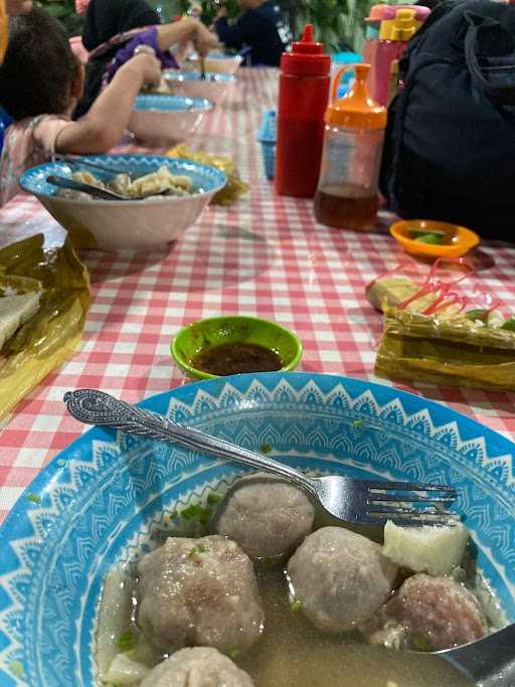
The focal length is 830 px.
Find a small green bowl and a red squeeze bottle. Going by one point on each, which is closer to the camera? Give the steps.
Small green bowl: pixel (233, 335), depth ≈ 55.6 cm
Red squeeze bottle: pixel (302, 117), depth ≈ 83.1 cm
Comparison: 55.6 < 83.1
Closer: small green bowl
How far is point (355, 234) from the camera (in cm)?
78.0
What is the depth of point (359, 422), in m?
0.451
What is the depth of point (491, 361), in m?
0.531
